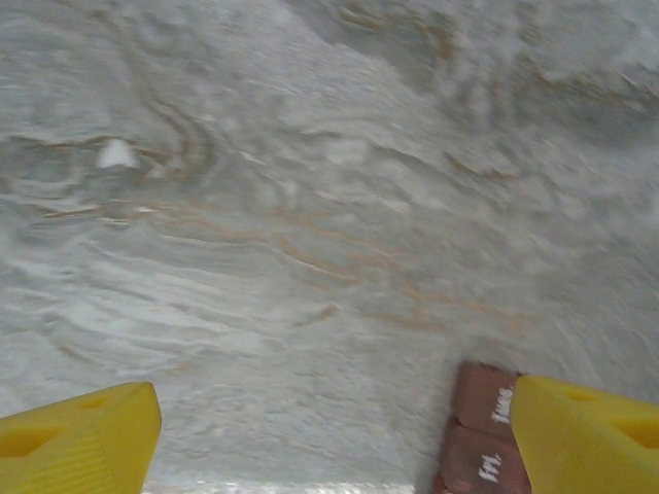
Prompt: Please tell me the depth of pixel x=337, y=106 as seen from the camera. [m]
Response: 0.229 metres

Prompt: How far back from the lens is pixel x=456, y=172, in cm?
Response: 22.1 centimetres

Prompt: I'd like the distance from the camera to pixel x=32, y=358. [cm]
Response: 21.9 centimetres

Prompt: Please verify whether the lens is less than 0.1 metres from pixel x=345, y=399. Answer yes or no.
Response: no

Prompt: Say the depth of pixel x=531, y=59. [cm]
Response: 22.7 centimetres

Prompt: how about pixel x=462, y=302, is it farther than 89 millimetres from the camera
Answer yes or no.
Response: yes

